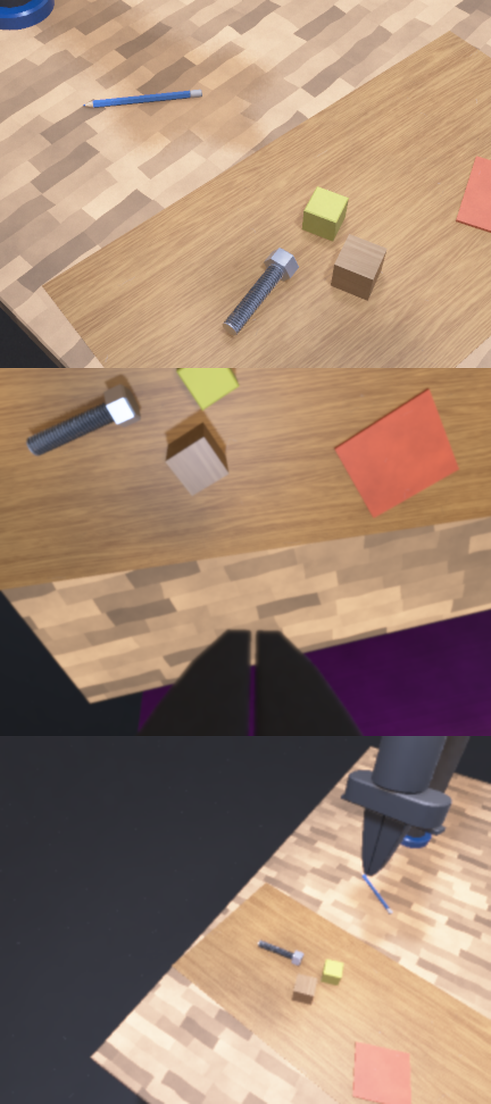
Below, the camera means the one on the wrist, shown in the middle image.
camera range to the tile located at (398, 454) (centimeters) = 36.2
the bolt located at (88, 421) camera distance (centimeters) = 30.2
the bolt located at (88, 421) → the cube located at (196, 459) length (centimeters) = 8.5
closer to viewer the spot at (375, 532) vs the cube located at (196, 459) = cube located at (196, 459)
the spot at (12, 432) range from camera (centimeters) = 32.0
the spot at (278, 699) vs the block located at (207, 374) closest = spot at (278, 699)
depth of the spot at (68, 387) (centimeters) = 30.5
